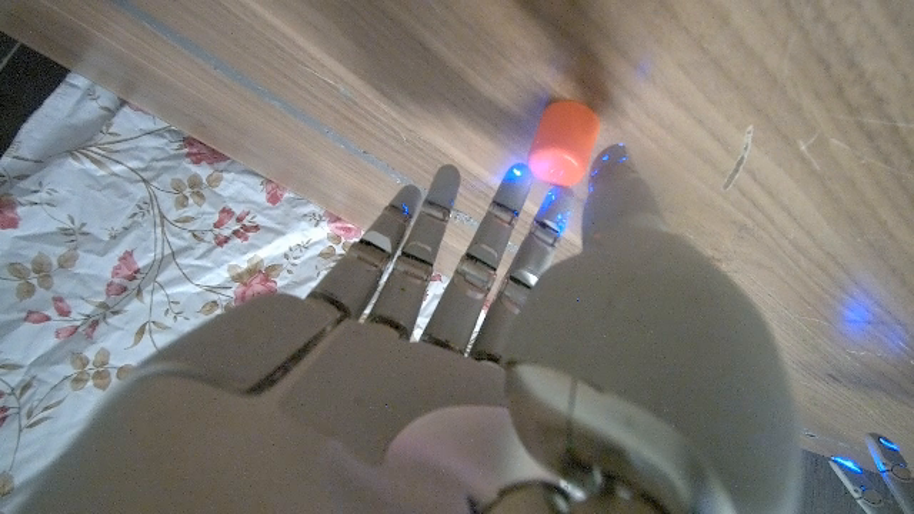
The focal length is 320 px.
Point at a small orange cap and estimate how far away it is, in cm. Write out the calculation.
Location: (563, 139)
Edges: (536, 134), (590, 152)
Span in the image = √((590 − 536)² + (152 − 134)²) = 57 px
True span ≈ 2.3 cm
Depth = focal length × true span / span in the image = 320 × 2.3 / 57 = 12.9 cm
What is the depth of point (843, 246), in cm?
15.2
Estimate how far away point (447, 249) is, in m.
0.41
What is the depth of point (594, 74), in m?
0.13
